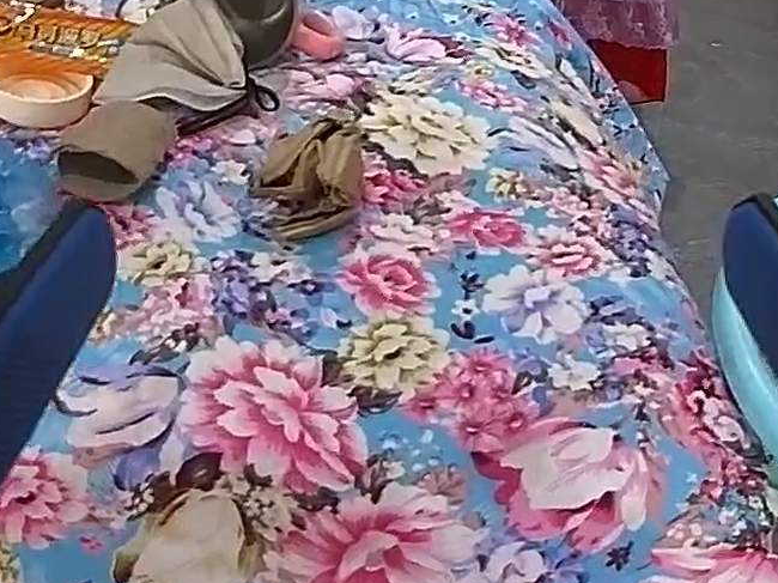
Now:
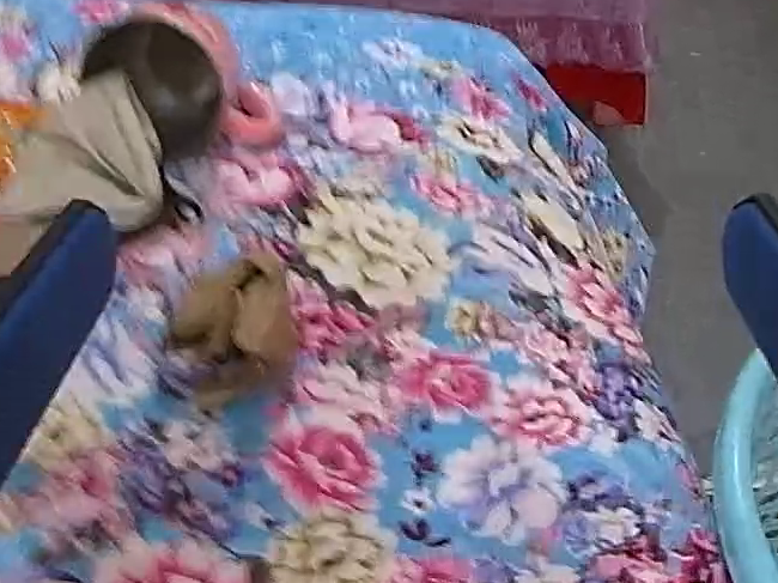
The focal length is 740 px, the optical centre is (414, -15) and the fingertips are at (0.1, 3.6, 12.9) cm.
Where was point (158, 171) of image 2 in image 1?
[242, 66]
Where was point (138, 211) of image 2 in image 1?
[225, 96]
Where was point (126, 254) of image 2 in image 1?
[212, 134]
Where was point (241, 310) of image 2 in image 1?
[322, 153]
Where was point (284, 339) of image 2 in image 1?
[357, 181]
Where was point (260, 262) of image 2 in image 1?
[338, 117]
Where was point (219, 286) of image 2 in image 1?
[302, 138]
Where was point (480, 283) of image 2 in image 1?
[516, 157]
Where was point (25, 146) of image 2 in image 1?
[121, 50]
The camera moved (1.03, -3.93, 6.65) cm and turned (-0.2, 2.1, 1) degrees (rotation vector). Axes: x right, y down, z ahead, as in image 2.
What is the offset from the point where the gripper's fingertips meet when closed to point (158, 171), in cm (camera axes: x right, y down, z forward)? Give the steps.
Same point in image 1: (242, 66)
Lens distortion: too large to triangulate
Depth by eye: about 30.6 cm
Right of the camera: about -11.3 cm
Down from the camera: about 8.2 cm
Offset = (right, down, depth) - fingertips = (-11.3, 8.2, 30.6) - (0.1, 3.6, 12.9) = (-11.4, 4.6, 17.7) cm
If I closed now, would that point be between the fingertips? no
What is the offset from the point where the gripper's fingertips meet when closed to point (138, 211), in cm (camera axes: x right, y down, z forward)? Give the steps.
Same point in image 1: (225, 96)
Lens distortion: too large to triangulate
Depth by eye: about 28.6 cm
Right of the camera: about -11.6 cm
Down from the camera: about 9.5 cm
Offset = (right, down, depth) - fingertips = (-11.6, 9.5, 28.6) - (0.1, 3.6, 12.9) = (-11.7, 5.9, 15.7) cm
If I closed now, would that point be between the fingertips? no
